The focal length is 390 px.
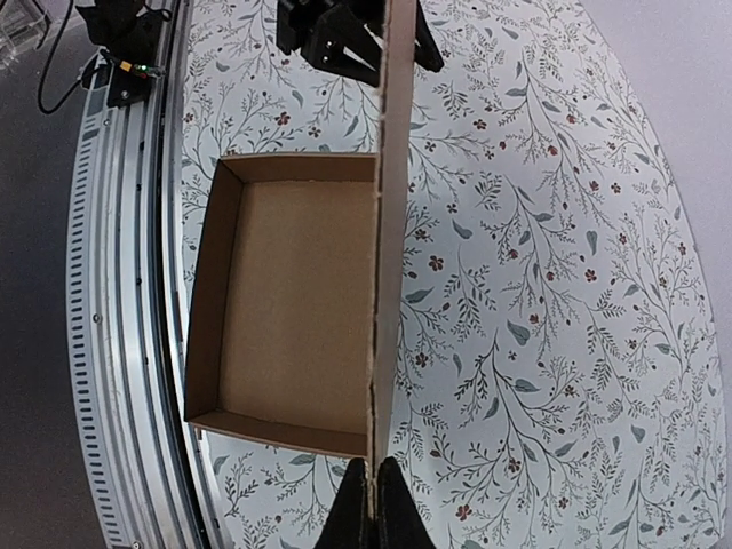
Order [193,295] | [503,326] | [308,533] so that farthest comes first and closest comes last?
[503,326] > [193,295] > [308,533]

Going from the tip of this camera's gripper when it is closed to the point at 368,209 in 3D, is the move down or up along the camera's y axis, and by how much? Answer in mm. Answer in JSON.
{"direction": "up", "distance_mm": 115}

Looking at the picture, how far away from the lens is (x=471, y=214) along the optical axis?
0.43 metres

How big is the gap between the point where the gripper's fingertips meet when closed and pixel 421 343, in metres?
0.31

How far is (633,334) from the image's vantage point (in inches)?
16.32

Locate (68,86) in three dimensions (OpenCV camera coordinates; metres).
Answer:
(-0.486, -0.302, 0.453)

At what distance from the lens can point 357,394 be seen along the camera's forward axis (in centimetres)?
35.9

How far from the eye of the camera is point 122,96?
17.20 inches

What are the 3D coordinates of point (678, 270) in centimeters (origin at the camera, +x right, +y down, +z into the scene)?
(44.7, -0.3, 43.8)

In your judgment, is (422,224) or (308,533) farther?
(422,224)

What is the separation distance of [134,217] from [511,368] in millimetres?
474

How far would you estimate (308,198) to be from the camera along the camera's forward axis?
1.288 ft

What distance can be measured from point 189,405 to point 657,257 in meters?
0.60

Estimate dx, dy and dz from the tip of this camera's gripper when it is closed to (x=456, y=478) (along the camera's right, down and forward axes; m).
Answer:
(0.094, 0.168, 0.277)

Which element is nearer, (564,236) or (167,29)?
(564,236)

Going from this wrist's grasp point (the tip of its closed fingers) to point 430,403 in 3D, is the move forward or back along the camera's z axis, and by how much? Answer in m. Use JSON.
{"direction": "forward", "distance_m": 0.294}

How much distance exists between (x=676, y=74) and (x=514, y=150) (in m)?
0.32

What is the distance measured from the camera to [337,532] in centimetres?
7.9

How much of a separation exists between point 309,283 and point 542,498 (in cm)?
36.0

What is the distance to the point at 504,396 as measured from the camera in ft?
1.29

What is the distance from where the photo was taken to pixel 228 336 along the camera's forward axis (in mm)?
380

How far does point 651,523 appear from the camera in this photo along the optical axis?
358 mm

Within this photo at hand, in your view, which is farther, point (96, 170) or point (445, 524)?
point (96, 170)

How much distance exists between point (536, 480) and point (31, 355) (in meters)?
0.64

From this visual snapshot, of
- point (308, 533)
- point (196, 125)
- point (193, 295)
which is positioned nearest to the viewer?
point (308, 533)

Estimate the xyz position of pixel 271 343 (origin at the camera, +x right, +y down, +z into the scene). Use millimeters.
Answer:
(-95, 71, 375)

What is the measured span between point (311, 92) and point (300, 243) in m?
0.22
